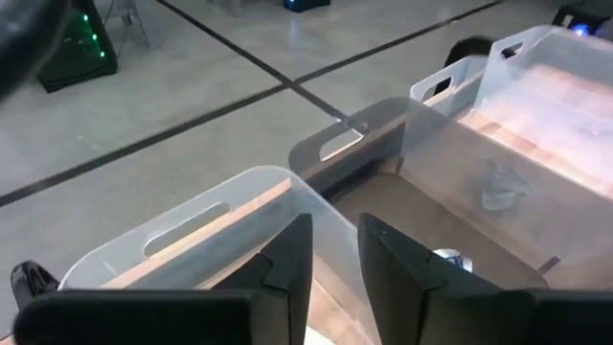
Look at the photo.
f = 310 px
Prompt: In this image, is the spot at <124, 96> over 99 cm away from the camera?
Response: yes

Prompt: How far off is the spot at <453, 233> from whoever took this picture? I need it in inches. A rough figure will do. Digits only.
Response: 11

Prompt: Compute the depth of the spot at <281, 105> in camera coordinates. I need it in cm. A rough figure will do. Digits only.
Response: 198

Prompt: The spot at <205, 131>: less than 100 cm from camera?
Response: no

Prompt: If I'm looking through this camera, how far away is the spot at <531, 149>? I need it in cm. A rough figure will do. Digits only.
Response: 36

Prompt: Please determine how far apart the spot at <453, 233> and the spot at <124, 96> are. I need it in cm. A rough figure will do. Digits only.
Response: 227

